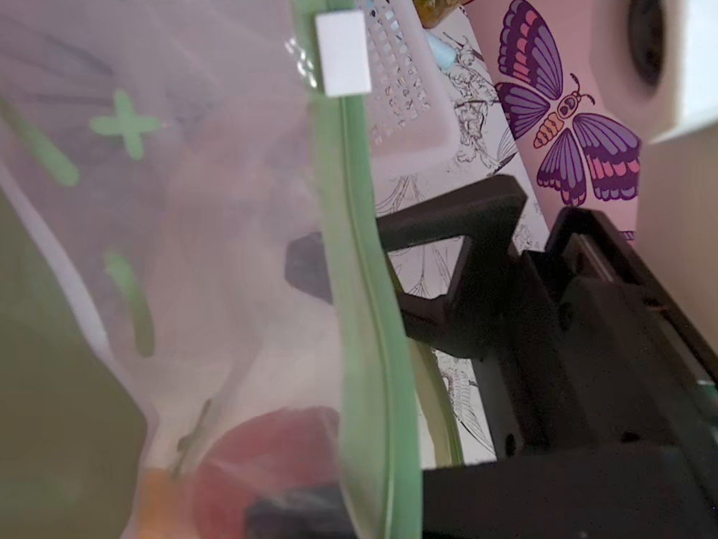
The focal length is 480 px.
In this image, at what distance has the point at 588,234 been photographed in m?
0.15

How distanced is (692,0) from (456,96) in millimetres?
595

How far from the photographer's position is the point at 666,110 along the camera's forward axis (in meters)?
0.08

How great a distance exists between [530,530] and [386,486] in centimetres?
2.5

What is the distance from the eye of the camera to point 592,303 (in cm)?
11.2

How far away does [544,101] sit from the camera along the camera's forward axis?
0.68 metres

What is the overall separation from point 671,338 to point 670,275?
0.063 ft

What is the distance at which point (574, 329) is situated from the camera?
0.12 metres

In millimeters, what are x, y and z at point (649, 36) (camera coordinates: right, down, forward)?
(50, -37, 80)

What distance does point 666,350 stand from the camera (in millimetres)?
98

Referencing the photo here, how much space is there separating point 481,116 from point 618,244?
1.864ft

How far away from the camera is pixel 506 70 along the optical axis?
72.3 cm

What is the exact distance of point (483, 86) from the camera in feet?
2.26

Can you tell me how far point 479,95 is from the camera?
674 mm

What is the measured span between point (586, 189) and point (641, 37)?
62.8cm

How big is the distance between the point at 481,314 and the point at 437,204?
0.04 m

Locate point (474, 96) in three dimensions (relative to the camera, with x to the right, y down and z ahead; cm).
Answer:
(16.1, -21.9, 66.6)

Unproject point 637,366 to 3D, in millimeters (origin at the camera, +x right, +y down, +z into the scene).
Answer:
(59, 19, 95)
